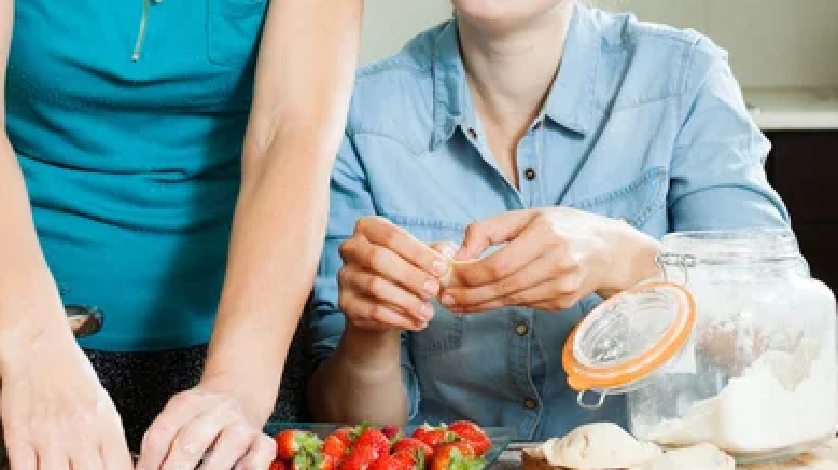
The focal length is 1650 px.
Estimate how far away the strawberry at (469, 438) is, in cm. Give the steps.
Opposite edges: (451, 423), (486, 454)
Physical size: about 3.5 cm
Size in the image = sqrt((486 - 451)^2 + (454 - 423)^2) = 47 px
Distance = focal length * physical size / size in the image = 1650 * 3.5 / 47 = 122.9 cm
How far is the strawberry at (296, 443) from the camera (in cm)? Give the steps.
Opposite edges: (277, 454), (322, 439)
Physical size: about 3.5 cm
Size in the image = sqrt((322 - 277)^2 + (454 - 439)^2) = 47 px
Distance = focal length * physical size / size in the image = 1650 * 3.5 / 47 = 122.9 cm
